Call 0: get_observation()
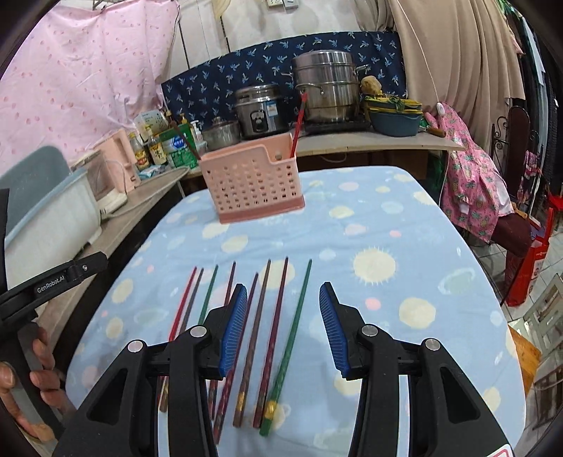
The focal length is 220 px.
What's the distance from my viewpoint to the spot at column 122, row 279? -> 14.7 inches
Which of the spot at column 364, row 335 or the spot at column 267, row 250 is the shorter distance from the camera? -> the spot at column 364, row 335
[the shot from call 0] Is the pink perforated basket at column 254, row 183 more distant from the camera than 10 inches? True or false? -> true
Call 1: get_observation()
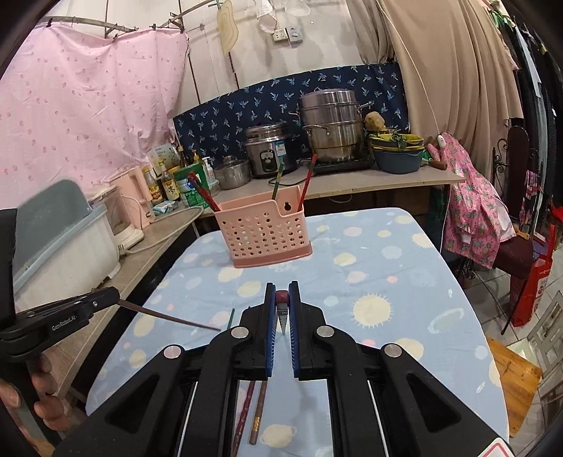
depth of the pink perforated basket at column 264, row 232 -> 18.0 inches
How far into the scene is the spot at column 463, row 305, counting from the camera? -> 9.8 inches
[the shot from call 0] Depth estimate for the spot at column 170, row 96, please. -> 40.8 inches
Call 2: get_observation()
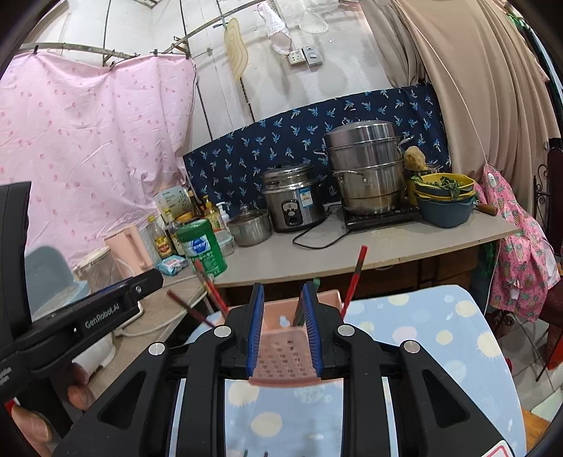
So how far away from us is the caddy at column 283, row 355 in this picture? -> 11.2 inches
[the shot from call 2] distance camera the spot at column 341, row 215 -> 37.7 inches
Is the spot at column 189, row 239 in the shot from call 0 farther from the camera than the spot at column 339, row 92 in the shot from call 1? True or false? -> false
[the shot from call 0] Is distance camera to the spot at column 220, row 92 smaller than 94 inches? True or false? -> true
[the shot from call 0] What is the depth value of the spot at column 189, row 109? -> 43.9 inches
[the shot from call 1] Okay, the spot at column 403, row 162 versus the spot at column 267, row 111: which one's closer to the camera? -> the spot at column 403, row 162
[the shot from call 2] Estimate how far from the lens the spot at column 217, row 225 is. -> 41.7 inches
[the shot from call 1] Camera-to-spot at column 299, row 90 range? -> 40.6 inches
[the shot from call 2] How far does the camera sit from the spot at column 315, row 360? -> 2.7 inches
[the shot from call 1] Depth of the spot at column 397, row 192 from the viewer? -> 31.3 inches
